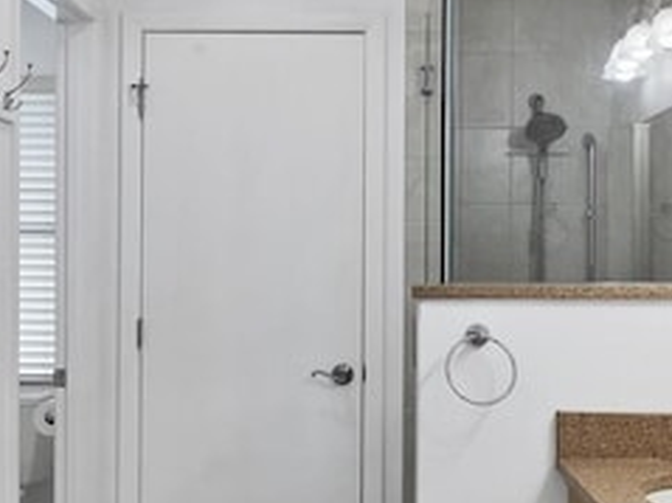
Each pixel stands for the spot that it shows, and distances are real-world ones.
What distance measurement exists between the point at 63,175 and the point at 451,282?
56.8 inches

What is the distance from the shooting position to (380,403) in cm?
311

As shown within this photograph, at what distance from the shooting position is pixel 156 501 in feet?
10.3

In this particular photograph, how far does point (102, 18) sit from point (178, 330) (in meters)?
1.08

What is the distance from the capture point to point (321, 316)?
311 centimetres

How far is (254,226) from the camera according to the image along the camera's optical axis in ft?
10.2

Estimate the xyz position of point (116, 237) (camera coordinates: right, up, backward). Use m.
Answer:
(-0.73, 0.05, -3.12)

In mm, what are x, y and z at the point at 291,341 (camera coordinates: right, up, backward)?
(-150, -303, -3124)

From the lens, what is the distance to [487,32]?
2.35 meters

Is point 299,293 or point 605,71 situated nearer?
point 605,71

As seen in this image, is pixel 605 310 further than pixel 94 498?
No

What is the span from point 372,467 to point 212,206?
1.03 m

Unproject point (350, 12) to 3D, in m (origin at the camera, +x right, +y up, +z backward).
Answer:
(0.05, 0.80, -3.11)

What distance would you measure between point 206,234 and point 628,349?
1511mm

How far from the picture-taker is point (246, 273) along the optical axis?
3.12m

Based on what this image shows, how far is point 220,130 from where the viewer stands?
313 centimetres

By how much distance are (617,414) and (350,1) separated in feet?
5.51

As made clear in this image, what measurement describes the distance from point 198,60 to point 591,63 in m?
1.39

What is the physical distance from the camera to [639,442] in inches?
83.2

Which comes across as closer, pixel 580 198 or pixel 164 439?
pixel 580 198

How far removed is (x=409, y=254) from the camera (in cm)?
311
